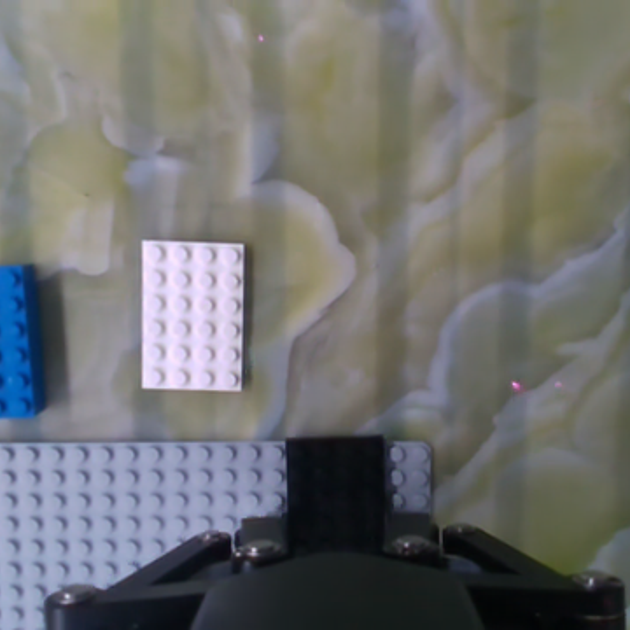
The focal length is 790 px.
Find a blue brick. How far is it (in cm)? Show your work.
Location: (4, 286)
Edges: (2, 267), (16, 417)
Span in pixels = √((16 − 2)² + (417 − 267)²) = 151 px
Actual span ≈ 4.6 cm
Depth = focal length × actual span / span in pixels = 790 × 4.6 / 151 = 24.1 cm
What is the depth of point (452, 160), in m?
0.249
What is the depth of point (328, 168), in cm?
24.9
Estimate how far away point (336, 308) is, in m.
0.255
